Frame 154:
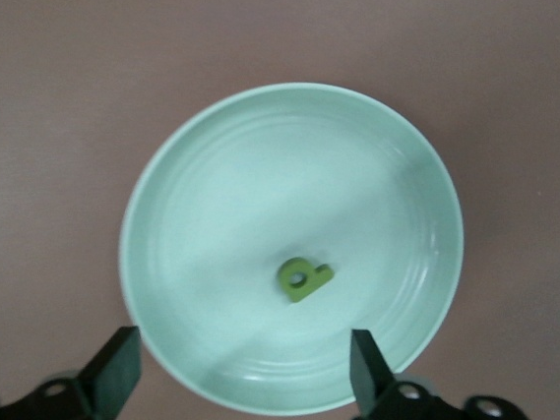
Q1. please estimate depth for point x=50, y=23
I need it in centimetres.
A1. around 19.9 centimeters

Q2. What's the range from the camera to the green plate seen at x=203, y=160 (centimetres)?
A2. around 21.5 centimeters

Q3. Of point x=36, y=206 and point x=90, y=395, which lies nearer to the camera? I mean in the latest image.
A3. point x=90, y=395

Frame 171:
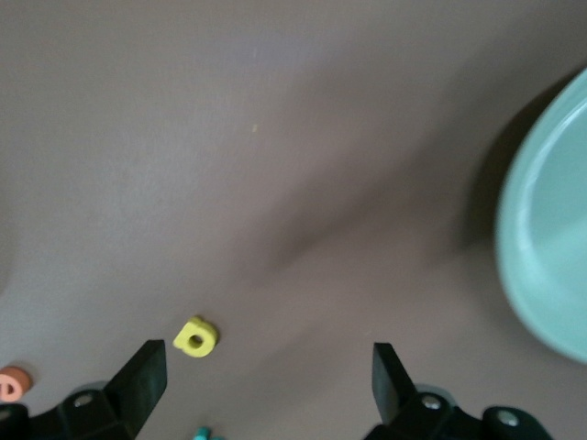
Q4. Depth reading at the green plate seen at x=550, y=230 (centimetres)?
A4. around 20.3 centimeters

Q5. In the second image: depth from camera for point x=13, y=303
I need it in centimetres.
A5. around 24.5 centimeters

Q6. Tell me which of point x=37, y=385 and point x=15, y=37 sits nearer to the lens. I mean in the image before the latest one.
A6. point x=15, y=37

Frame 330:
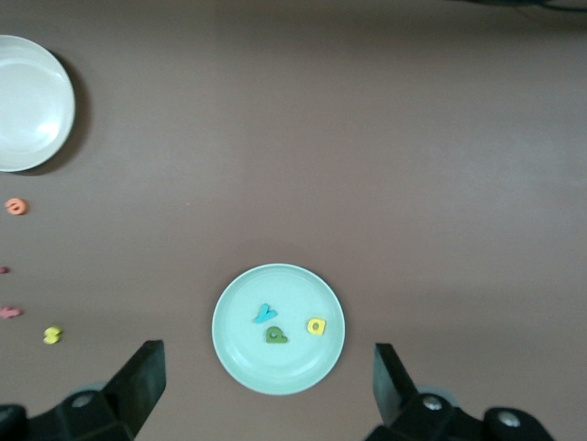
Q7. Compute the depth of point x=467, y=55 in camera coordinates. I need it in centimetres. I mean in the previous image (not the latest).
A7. around 18.3 centimeters

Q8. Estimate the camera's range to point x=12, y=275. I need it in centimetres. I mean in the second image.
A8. around 23.8 centimeters

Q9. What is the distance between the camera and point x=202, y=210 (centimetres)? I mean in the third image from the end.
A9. around 22.4 centimeters

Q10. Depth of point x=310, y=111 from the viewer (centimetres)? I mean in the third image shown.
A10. around 53.8 centimeters

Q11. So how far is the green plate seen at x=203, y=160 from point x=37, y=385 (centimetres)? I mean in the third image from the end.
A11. around 17.9 centimeters

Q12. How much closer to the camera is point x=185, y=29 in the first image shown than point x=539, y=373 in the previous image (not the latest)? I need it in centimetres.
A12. 3.3 centimeters

